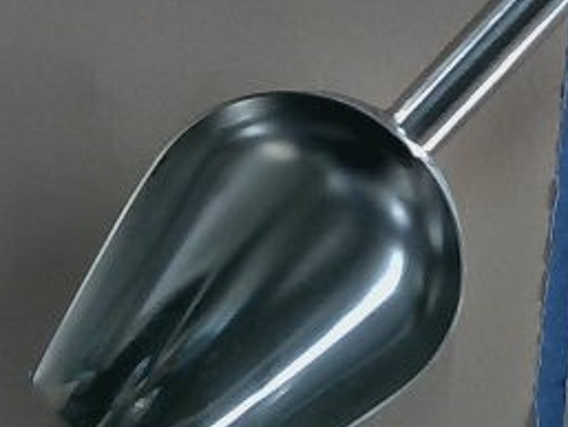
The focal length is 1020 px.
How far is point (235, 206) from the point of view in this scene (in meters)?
0.304

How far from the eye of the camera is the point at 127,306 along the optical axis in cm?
31.6

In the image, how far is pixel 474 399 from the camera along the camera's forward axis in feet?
1.078

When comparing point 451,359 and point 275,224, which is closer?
point 275,224

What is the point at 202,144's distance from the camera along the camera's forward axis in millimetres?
296

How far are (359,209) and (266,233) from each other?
0.093 feet

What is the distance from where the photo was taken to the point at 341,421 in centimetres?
30.7

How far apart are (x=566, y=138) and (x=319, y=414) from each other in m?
0.115

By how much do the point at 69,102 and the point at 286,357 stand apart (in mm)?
109

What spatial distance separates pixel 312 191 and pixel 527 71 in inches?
3.16

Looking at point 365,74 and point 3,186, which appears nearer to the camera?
point 365,74

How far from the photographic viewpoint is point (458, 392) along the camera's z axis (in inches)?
12.97

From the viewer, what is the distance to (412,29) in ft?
1.053

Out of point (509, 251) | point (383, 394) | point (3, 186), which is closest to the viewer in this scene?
point (383, 394)

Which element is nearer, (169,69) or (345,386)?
(345,386)

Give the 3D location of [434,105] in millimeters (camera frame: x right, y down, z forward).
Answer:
(41, -30, 278)

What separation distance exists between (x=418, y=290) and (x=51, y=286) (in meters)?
0.123

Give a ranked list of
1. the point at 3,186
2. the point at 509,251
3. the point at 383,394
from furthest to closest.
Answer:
the point at 3,186 > the point at 509,251 > the point at 383,394

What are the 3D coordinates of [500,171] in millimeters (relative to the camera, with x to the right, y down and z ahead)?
(69, -13, 321)

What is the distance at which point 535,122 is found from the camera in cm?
31.8

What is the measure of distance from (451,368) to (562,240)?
0.178 feet

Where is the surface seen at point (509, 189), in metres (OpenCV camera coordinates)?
(0.072, -0.007, 0.321)

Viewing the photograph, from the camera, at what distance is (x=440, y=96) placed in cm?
27.7
